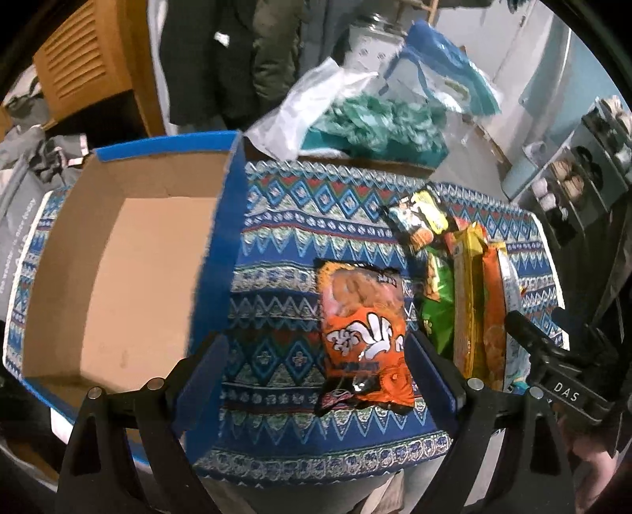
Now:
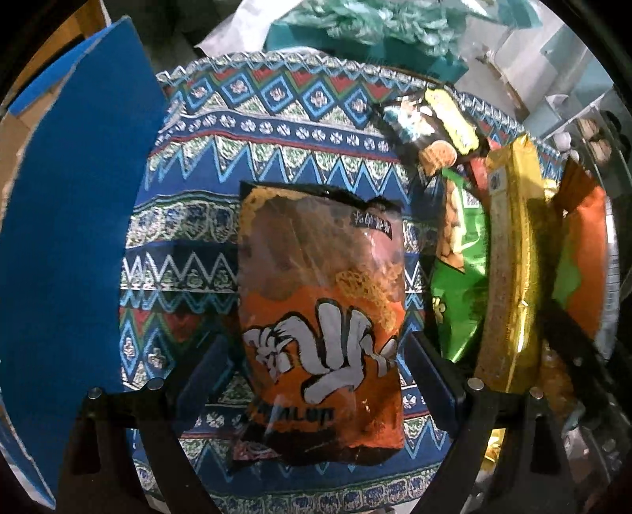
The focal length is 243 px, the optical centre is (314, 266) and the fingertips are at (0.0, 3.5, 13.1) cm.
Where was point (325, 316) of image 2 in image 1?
[371, 319]
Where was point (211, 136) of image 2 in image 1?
[292, 227]
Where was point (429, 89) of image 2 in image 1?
[416, 192]
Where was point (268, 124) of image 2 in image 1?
[322, 221]
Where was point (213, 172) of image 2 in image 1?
[296, 251]
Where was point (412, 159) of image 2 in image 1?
[406, 241]
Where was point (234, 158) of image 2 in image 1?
[306, 243]
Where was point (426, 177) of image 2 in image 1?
[414, 251]
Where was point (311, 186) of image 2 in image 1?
[350, 261]
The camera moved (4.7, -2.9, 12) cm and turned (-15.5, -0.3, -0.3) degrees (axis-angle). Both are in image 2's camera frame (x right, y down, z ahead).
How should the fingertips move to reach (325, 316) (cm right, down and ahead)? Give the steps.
Match in image 1: (371, 319)
Lens distortion: small
Without the rotation = (371, 319) rotated by (15.5, 0.3, 0.3) degrees = (371, 253)
Parallax in y = 253 - 316 = -63 px
Pixels from centre = 253 - 266 = -13 px
Depth = (focal length * move down - pixels from centre * move ahead) / parallax = (243 * (-2.9) - (-13) * 12) / (-63) = (-704.7 - (-156)) / (-63) = -548.7 / (-63) = 8.7 cm
Right of the camera = (x - centre x) * depth / focal length = (325 - 314) * 8.7 / 243 = 0.4 cm
Down from the camera = (y - centre y) * depth / focal length = (316 - 266) * 8.7 / 243 = 1.8 cm
Offset = (right, down, depth) - fingertips = (0.4, 1.8, 8.7) - (0.0, 3.5, 13.1) = (0.4, -1.7, -4.4) cm
Between the fingers? no
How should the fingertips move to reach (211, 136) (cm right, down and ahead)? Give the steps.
Match in image 1: (292, 227)
Lens distortion: too large to triangulate
Depth ~ 14.4 cm
Right of the camera ~ -7.3 cm
Down from the camera ~ -9.3 cm
Offset = (right, down, depth) - fingertips = (-7.3, -9.3, 14.4) - (0.0, 3.5, 13.1) = (-7.3, -12.8, 1.3) cm
Between the fingers? no
